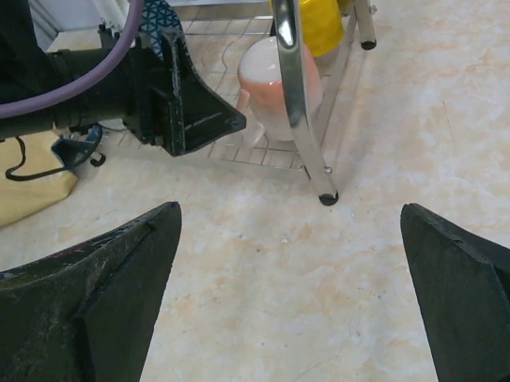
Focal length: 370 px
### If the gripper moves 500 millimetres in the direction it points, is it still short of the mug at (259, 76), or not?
No.

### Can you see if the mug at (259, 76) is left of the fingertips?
Yes.

